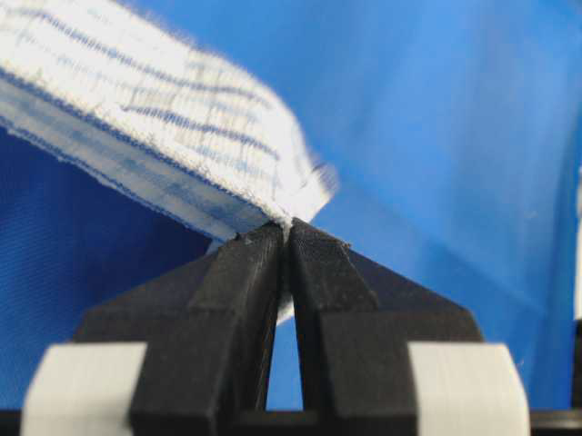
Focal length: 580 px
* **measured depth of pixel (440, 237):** 31.5 cm
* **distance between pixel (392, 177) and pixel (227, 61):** 10.8 cm
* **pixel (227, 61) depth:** 25.2 cm
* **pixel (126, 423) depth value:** 6.6 cm
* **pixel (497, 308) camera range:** 33.0 cm
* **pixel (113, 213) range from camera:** 20.5 cm
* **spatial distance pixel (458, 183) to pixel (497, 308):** 7.5 cm
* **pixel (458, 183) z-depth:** 33.5 cm
